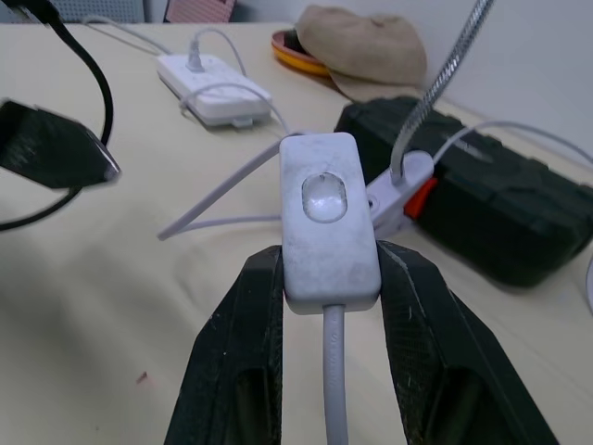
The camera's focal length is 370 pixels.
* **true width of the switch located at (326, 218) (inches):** 0.5
